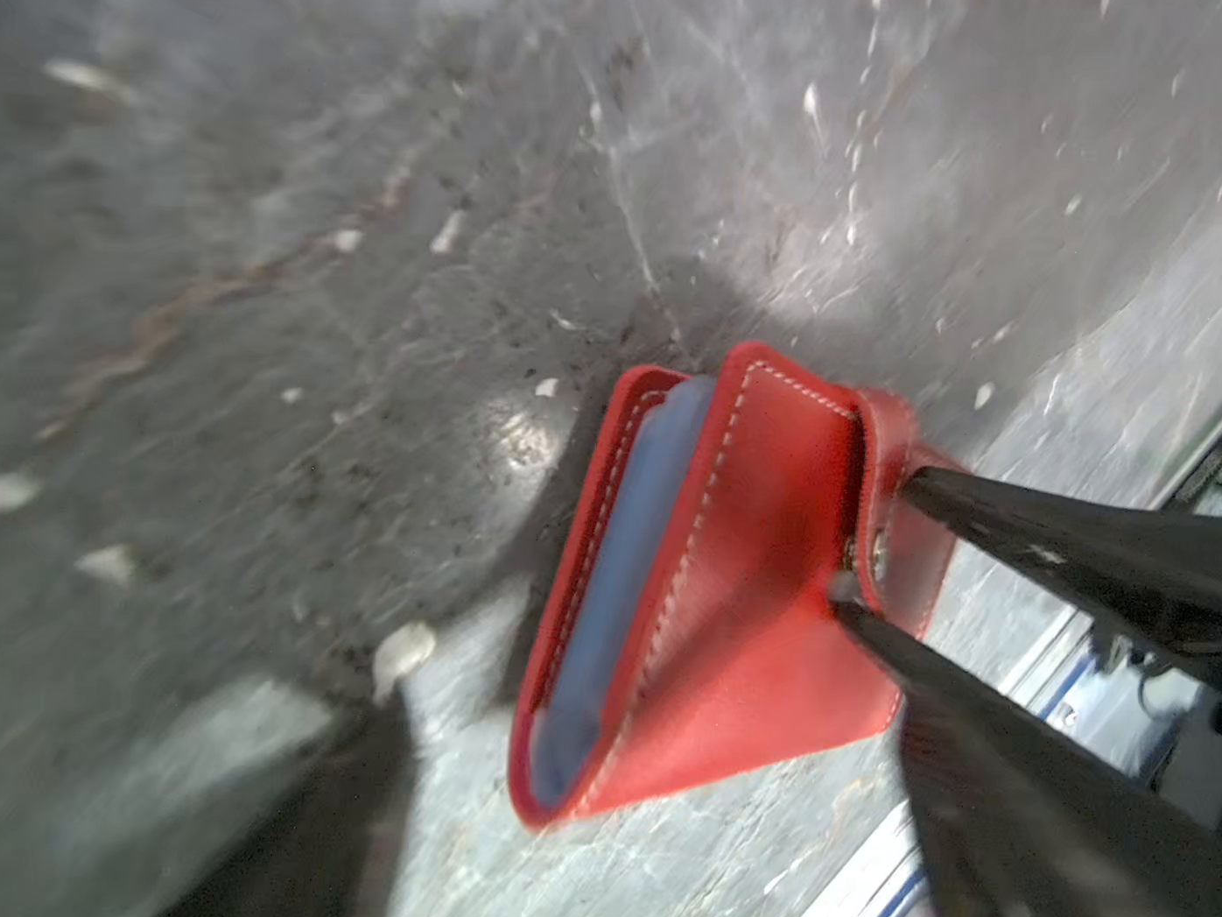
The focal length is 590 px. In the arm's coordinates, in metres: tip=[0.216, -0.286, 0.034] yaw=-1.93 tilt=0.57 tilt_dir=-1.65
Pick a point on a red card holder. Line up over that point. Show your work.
Red card holder: pixel (746, 687)
Spot straight below the gripper: (654, 735)
Error right in the image ≈ 0.020 m
Error up in the image ≈ -0.001 m
Image right, in the arm's axes = (cos(yaw), sin(yaw)) = (cos(-1.93), sin(-1.93)) = (-0.352, -0.936)
Image up, in the arm's axes = (-sin(yaw), cos(yaw)) = (0.936, -0.352)
Move = error right · image right + error up · image up = 0.020 · (-0.352, -0.936) + (-0.001) · (0.936, -0.352) = (-0.008, -0.018) m
Goal = tip + move = (0.216, -0.286) + (-0.008, -0.018) = (0.208, -0.304) m
Distance to move = √((-0.008)² + (-0.018)²) = 0.01970 m
Lined up already (within 0.02 m)? 0.01970 < 0.02, so yes
